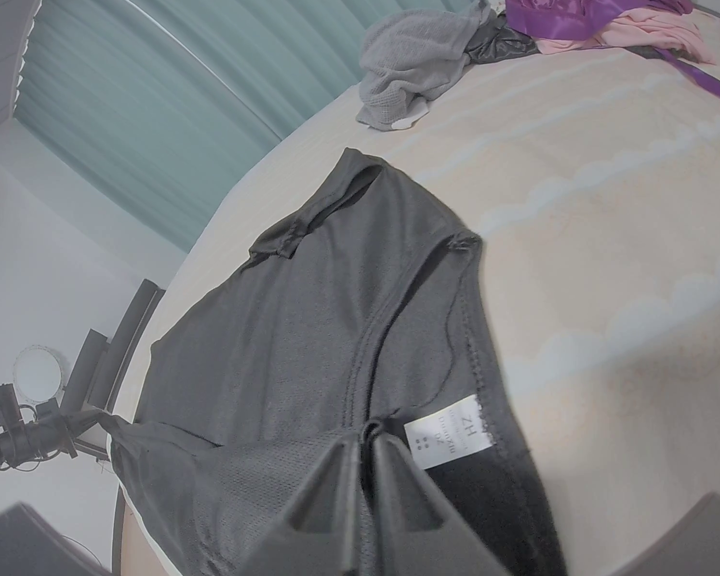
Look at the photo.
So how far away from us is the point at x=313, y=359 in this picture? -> 5.5 inches.
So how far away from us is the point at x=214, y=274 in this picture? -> 16.5 inches.
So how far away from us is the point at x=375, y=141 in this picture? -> 11.4 inches.
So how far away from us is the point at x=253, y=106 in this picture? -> 48.7 inches.
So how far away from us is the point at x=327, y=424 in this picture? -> 4.2 inches.
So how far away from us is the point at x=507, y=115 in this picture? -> 6.5 inches.
